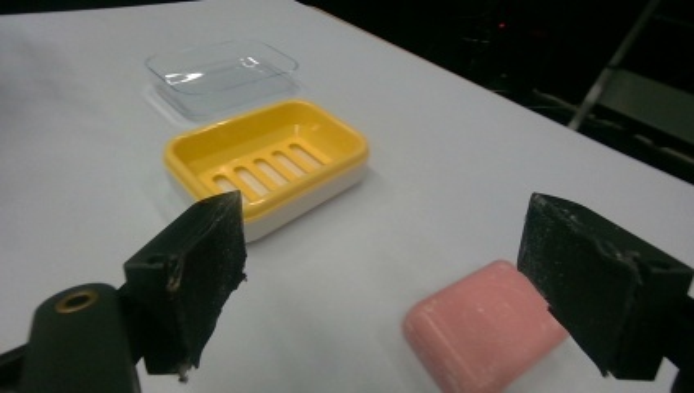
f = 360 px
Input: I'd like the distance from the camera to pixel [175, 234]. No need to be exact. Tell me briefly.
Output: Maybe 3 inches.
Input: Compute the depth difference, pixel [22, 151] minus pixel [236, 359]. No need to be exact. Tell me briefly.
Output: Approximately 4 inches.
Input: is the camera less than 4 inches away from pixel [341, 257]
(Y/N)
Output: N
Input: If you measured from the camera, would pixel [450, 128] or pixel [446, 221] be closer? Answer in a sentence.
Output: Pixel [446, 221] is closer to the camera.
Input: From pixel [446, 221], how far is pixel [450, 128]? No need to be exact. Answer in a sentence.
Output: The distance is about 6 inches.
Input: How far away from the viewer does pixel [393, 112] sit? No need to be exact. Answer in a sentence.
Output: It's 15 inches away.
